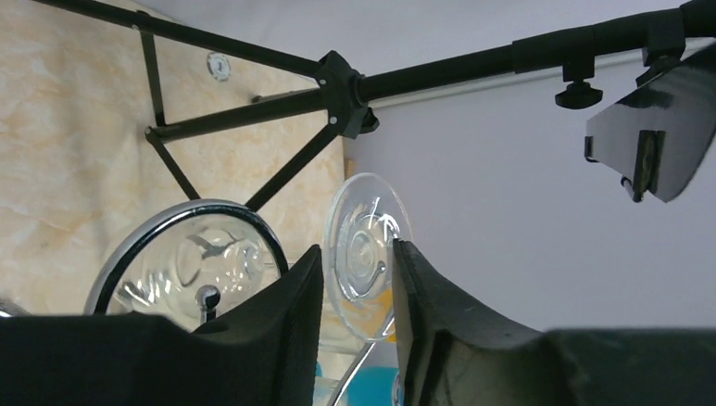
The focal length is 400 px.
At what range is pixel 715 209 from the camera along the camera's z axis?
2.017ft

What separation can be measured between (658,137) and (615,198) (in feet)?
2.185

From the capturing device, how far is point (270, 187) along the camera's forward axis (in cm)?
34.5

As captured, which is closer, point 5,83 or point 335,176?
point 5,83

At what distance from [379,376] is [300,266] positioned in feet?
1.839

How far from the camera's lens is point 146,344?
33 millimetres

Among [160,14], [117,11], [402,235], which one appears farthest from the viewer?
[160,14]

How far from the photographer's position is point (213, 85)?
543mm

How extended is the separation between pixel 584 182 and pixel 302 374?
75.0 centimetres

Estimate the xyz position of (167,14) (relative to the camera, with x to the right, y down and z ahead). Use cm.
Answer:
(-23.3, -23.0, 48.4)

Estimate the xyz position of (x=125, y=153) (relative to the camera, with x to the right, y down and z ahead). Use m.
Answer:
(-0.249, -0.053, 0.428)

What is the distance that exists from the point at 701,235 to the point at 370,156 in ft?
1.998

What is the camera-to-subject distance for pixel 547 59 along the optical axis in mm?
255

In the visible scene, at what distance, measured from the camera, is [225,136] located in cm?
55.6

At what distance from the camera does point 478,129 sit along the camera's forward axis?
0.793 meters

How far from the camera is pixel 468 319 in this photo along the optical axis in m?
0.078

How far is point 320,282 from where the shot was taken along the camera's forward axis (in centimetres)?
12.0

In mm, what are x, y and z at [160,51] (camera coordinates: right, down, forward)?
(-234, -180, 472)

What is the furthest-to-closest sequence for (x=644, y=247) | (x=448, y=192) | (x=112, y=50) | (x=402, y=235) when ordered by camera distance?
(x=448, y=192) → (x=644, y=247) → (x=112, y=50) → (x=402, y=235)

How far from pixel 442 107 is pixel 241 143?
43.6cm

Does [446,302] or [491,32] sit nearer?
[446,302]

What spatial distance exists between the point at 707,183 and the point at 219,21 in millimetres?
768

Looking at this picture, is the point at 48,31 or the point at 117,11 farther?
the point at 48,31
